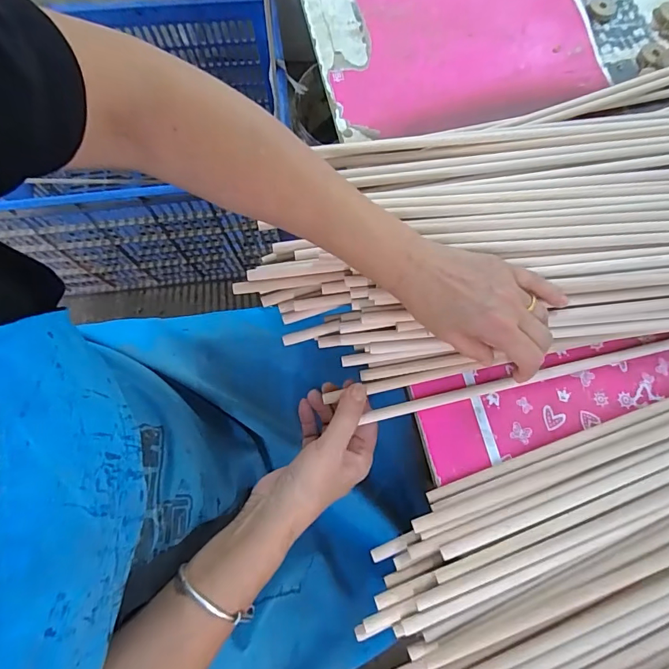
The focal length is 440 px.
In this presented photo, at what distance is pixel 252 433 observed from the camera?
0.492 metres

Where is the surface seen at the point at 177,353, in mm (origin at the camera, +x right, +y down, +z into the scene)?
(-169, 19, 487)

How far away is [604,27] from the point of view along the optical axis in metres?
0.526

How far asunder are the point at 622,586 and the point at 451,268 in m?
0.282

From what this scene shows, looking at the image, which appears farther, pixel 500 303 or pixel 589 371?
pixel 589 371

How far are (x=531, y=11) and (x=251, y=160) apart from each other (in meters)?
0.491

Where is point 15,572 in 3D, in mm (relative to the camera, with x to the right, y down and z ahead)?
(-119, 88, 176)

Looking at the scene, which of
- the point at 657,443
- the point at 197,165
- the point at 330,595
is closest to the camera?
the point at 197,165

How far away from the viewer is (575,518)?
14.07 inches

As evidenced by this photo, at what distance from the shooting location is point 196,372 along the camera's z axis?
487 mm

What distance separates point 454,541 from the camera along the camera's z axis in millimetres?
360

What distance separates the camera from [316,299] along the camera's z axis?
403 mm

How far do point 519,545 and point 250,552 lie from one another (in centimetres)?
21.0

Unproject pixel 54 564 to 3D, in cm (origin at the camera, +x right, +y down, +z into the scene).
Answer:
(-11.6, 9.5, 19.5)

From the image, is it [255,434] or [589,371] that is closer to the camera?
[589,371]

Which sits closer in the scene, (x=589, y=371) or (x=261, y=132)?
(x=261, y=132)

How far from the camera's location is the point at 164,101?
0.261 metres

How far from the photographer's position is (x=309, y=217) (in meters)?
0.311

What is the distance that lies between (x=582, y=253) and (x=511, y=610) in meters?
0.303

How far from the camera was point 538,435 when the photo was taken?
0.403 m

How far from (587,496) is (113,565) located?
0.348 meters

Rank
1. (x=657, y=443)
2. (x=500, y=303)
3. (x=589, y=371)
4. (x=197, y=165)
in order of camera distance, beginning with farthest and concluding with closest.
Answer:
1. (x=589, y=371)
2. (x=657, y=443)
3. (x=500, y=303)
4. (x=197, y=165)

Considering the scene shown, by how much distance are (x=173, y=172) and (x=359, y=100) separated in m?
0.303
